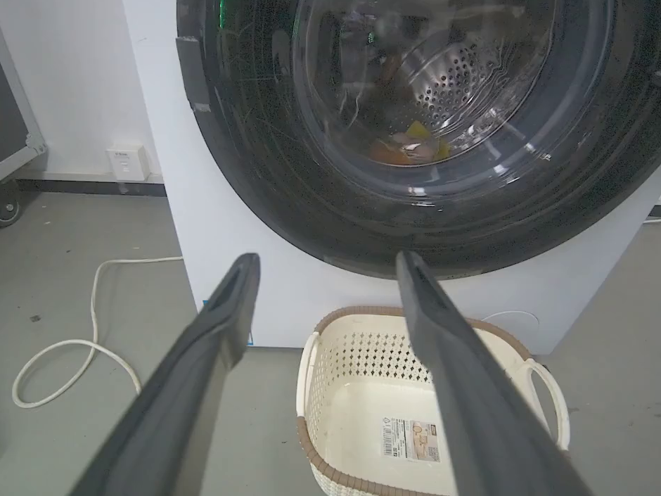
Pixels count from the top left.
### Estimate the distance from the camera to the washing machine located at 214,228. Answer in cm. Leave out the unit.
44.2

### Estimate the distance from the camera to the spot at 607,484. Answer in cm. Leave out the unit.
46.9

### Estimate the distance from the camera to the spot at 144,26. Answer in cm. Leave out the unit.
30.2

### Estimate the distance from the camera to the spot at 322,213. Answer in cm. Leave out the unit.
39.3

